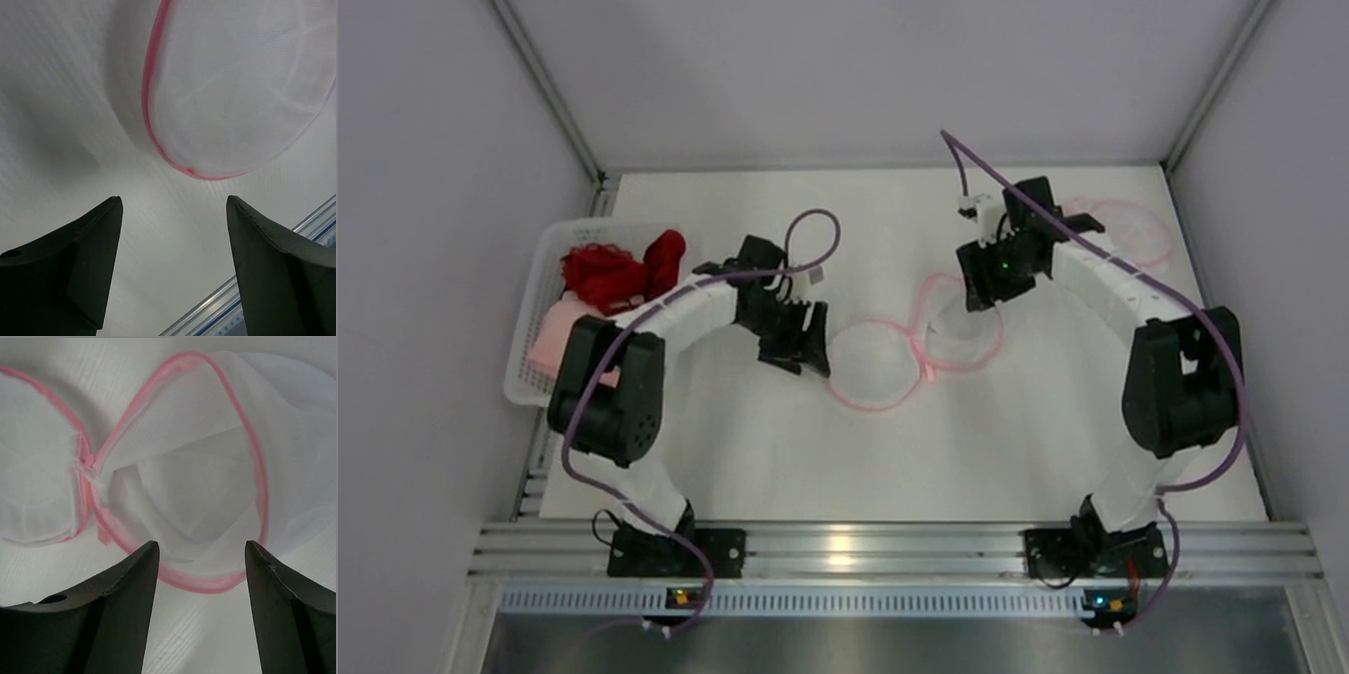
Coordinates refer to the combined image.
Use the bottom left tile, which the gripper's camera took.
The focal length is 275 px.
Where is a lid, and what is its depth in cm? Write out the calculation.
Pixel: (26, 457)
Edge pixels: (38, 381), (38, 545)
Size in the image = 545 - 381 = 164 px
Actual size ≈ 15.9 cm
Distance from the camera = focal length × actual size / size in the image = 275 × 15.9 / 164 = 26.7 cm
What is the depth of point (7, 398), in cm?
24.0
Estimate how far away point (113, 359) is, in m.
0.215
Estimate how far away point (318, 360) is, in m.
0.191
